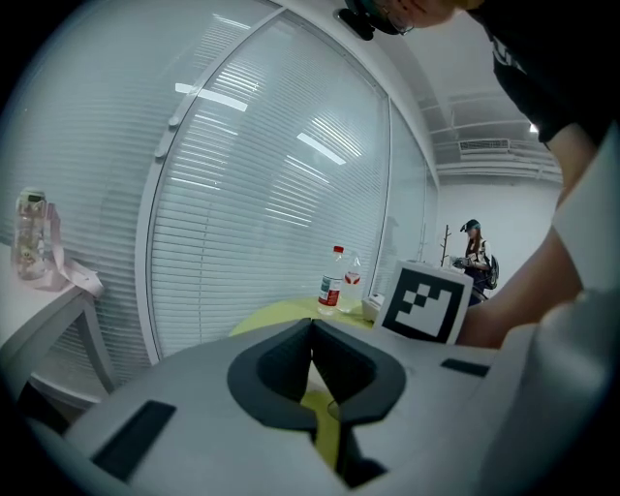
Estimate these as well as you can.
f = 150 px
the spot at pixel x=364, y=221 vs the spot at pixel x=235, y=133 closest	spot at pixel x=235, y=133
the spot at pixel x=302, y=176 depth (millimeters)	548
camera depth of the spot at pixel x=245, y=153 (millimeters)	406
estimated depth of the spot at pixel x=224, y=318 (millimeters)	436
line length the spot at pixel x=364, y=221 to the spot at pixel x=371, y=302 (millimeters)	504
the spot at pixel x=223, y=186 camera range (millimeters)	392
